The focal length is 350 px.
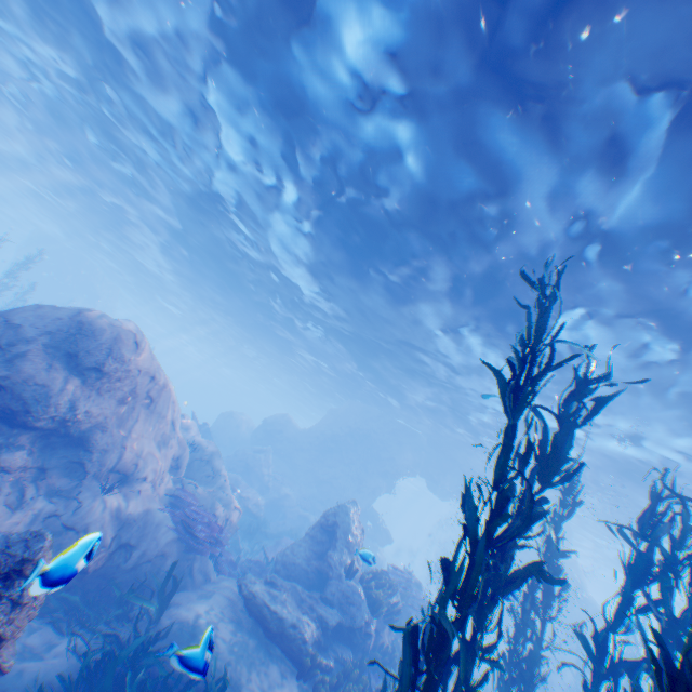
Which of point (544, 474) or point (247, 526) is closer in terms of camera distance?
point (544, 474)

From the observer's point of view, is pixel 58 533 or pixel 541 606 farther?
pixel 58 533

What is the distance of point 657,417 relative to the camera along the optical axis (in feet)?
42.6

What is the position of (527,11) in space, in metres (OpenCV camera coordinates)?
(3.13, -5.78, 5.98)

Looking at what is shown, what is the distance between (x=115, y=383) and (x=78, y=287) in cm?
4195

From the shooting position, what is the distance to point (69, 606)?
25.7 ft

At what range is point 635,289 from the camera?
920 centimetres

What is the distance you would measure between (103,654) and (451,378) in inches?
660

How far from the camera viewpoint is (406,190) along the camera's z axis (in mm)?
10297

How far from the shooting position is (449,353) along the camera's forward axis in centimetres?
1680

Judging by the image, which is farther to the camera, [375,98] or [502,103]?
[375,98]

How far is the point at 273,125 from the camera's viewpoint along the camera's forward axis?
10812 millimetres

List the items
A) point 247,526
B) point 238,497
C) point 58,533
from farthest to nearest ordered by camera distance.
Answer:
point 247,526 > point 238,497 > point 58,533

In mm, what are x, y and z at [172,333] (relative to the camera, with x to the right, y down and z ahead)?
(-27946, -2002, 55719)

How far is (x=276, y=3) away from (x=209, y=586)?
14.8 metres

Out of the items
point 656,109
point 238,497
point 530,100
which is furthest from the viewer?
point 238,497

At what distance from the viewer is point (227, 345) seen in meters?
41.6

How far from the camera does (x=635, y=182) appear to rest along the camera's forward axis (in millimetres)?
7227

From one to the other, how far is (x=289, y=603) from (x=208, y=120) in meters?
15.4

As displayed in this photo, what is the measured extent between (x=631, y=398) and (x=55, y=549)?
59.0ft

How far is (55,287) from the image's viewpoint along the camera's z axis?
1617 inches

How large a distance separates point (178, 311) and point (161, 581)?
36108 millimetres

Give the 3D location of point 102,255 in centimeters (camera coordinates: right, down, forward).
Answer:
(-2557, -947, 3628)
